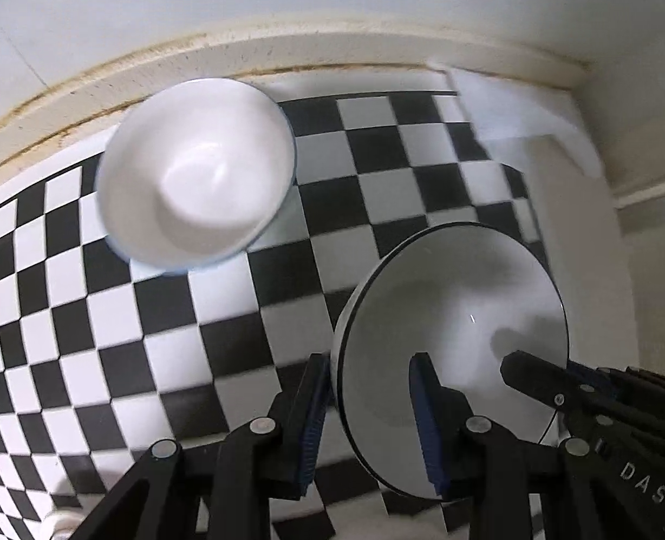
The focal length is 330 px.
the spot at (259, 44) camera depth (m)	0.209
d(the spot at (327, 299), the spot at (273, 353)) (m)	0.051
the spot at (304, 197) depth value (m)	0.230
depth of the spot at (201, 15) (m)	0.170
